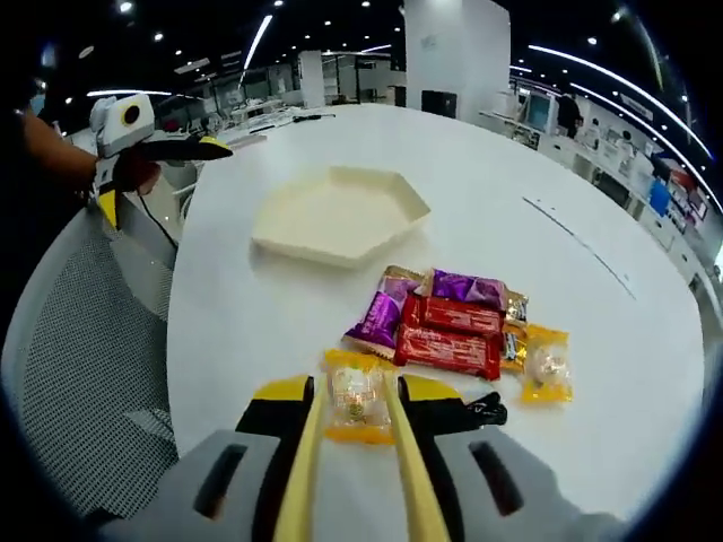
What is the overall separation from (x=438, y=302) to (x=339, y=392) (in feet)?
0.35

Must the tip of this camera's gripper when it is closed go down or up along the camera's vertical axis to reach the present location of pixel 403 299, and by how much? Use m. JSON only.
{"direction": "up", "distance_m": 0.034}

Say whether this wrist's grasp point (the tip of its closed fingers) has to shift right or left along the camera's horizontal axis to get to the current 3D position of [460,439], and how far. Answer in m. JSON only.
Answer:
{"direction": "right", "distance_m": 0.020}

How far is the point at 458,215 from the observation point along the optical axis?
30.4 cm

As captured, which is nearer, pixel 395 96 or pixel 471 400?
pixel 471 400

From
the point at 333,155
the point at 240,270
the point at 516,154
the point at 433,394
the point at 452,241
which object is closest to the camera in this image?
the point at 433,394

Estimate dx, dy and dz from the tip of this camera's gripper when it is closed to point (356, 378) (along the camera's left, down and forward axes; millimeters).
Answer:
(12, 12, 14)

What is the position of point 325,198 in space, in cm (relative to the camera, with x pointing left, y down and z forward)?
(4.6, -11.0, 33.4)

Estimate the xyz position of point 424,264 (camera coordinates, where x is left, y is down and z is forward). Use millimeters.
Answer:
(-68, -9, 237)

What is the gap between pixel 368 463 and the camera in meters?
0.12

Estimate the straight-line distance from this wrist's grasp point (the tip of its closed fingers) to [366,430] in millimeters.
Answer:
43

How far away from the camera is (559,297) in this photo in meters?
0.20

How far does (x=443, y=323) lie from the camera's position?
6.80 inches

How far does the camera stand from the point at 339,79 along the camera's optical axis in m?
4.44

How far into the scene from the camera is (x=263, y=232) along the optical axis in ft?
0.82

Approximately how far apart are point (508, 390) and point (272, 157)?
0.64m

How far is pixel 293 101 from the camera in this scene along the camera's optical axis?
460.4 centimetres

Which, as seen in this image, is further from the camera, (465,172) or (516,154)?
(516,154)

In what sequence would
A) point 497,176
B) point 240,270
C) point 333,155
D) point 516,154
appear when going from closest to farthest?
point 240,270, point 497,176, point 333,155, point 516,154

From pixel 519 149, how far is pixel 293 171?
808mm

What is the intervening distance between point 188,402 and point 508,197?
527 millimetres

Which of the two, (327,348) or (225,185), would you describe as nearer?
(327,348)

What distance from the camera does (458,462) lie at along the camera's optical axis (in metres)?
0.04

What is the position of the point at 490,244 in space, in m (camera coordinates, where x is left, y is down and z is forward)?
(-0.164, -0.036, 0.259)

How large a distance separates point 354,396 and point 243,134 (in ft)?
3.76

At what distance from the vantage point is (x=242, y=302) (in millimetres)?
211

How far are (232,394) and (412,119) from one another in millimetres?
1147
